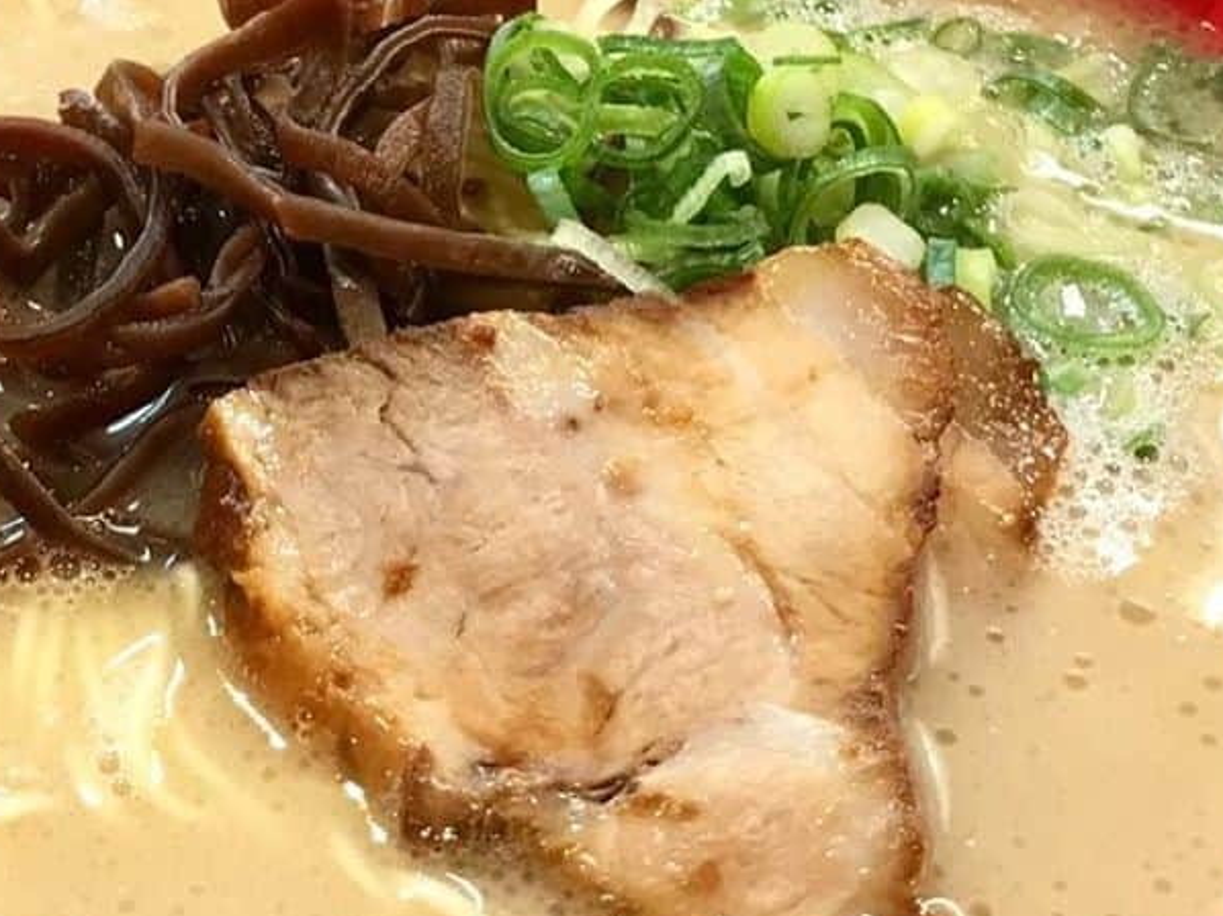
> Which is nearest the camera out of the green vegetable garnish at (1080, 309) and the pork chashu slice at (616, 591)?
That would be the pork chashu slice.
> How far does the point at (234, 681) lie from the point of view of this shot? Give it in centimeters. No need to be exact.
Around 28 centimeters.
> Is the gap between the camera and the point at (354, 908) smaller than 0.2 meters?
No.
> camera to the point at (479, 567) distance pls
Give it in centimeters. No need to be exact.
Roughly 28 centimeters.
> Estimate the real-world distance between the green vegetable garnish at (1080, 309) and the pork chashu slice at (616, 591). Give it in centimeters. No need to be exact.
roughly 7 centimeters
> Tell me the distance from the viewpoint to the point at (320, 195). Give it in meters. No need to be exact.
0.30 meters, roughly.
